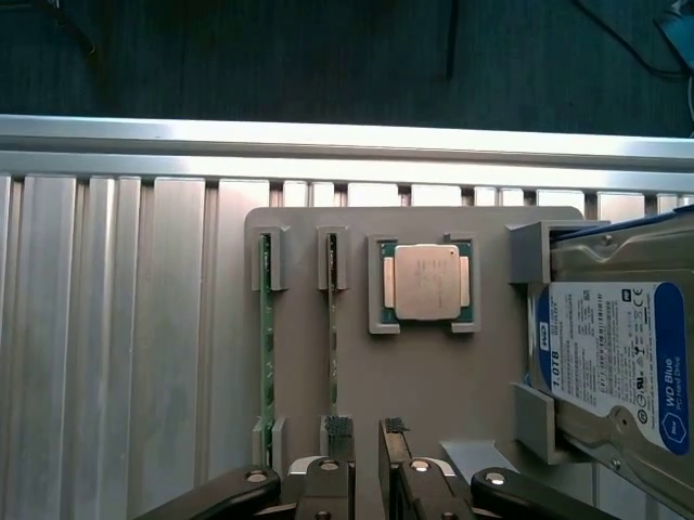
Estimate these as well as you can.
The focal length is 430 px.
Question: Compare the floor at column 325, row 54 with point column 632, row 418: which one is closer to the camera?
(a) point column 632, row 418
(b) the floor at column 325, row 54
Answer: (a) point column 632, row 418

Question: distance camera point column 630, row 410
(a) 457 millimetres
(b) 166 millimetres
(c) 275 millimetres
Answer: (b) 166 millimetres

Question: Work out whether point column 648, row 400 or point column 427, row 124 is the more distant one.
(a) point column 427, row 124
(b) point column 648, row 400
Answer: (a) point column 427, row 124

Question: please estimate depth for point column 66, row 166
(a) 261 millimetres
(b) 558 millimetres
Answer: (a) 261 millimetres

